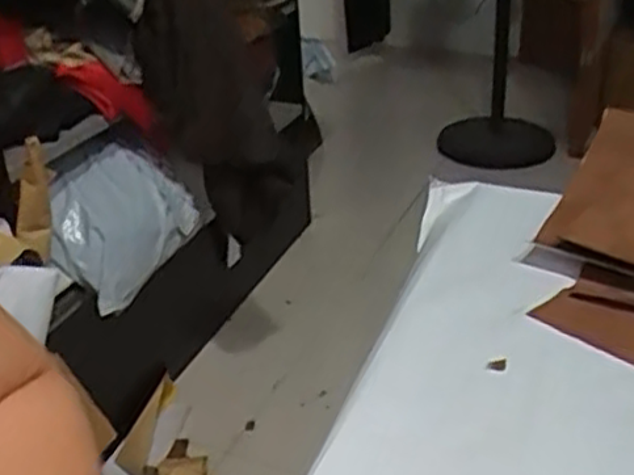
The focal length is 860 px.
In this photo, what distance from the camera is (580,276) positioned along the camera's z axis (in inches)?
21.08

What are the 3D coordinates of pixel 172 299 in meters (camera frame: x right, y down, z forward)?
(-0.245, 0.106, 1.464)

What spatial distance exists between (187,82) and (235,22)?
0.368 feet

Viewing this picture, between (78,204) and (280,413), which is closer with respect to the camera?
(78,204)

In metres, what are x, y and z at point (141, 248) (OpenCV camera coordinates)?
(-0.249, 0.016, 1.221)

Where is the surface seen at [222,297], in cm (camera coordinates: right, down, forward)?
(-15.5, 9.8, 141.3)

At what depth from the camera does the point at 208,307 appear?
143.6cm

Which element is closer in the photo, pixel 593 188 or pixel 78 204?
pixel 593 188

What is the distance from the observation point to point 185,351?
1.488m

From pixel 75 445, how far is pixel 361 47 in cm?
161.0

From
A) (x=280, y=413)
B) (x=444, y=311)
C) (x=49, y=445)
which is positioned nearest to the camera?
(x=49, y=445)

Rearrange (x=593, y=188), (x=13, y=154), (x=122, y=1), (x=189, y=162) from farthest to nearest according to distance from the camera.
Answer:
(x=189, y=162) > (x=122, y=1) > (x=13, y=154) > (x=593, y=188)

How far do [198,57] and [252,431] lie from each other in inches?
23.84

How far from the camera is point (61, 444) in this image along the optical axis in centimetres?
35.8

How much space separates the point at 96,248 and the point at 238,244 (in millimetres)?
235

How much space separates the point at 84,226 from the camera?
116.9cm

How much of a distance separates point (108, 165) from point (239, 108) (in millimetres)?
214

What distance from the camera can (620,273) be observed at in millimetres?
492

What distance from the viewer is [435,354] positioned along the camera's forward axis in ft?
2.685

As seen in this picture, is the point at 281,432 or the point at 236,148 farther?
the point at 281,432

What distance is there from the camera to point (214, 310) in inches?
56.54

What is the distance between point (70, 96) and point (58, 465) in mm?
855

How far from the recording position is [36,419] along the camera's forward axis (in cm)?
35.6
